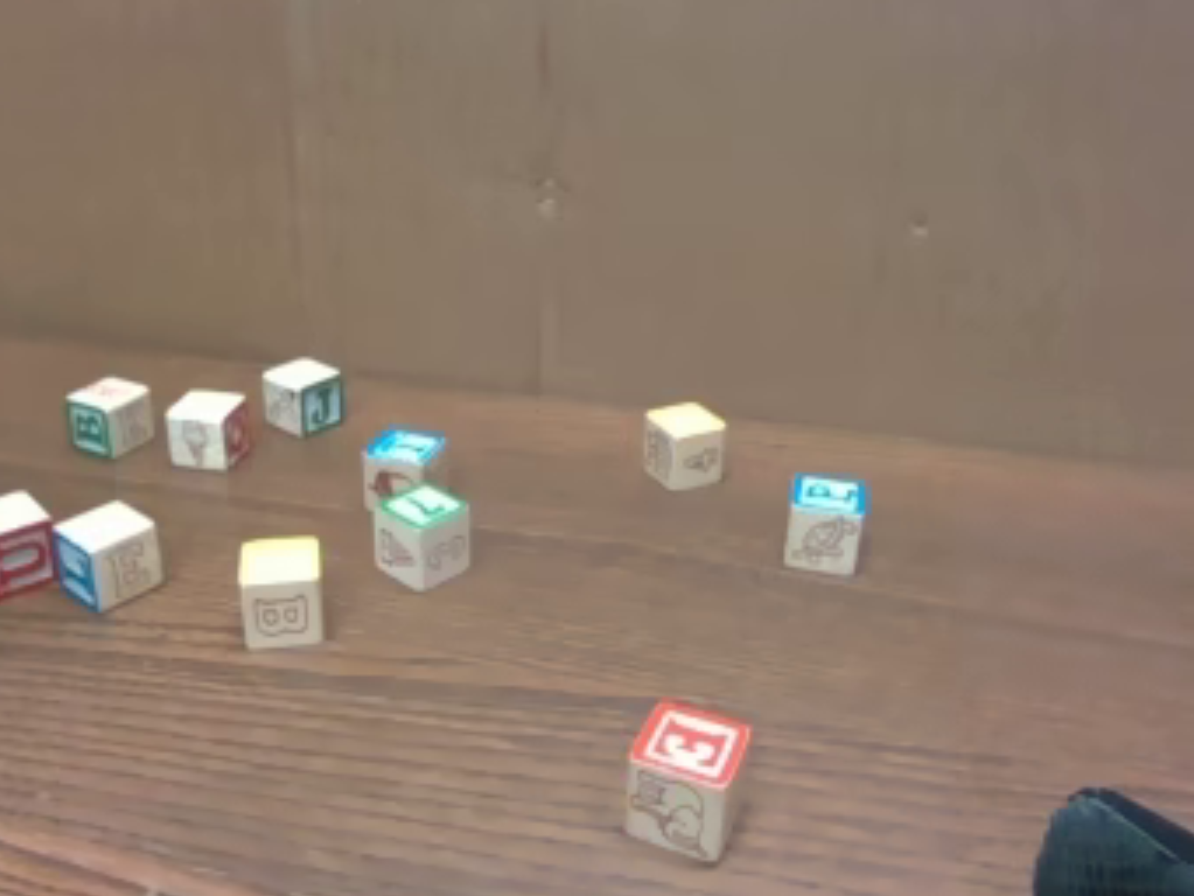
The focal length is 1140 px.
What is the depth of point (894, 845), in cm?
34.2
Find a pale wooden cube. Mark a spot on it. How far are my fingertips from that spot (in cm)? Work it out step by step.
Where the fingertips would meet: at (495, 842), depth ≈ 9.5 cm
Pale wooden cube: at (278, 575), depth ≈ 42.5 cm
Forward = object depth − fingertip depth = 42.5 − 9.5 = 33.0 cm
Right of the fingertips ≈ -8.2 cm
Down from the fingertips ≈ 2.1 cm
Straight-line distance = √(forward² + right² + down²) = √(33.0² + (-8.2)² + 2.1²) = 34.1 cm
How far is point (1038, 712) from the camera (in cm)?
39.9
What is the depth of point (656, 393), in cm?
63.8
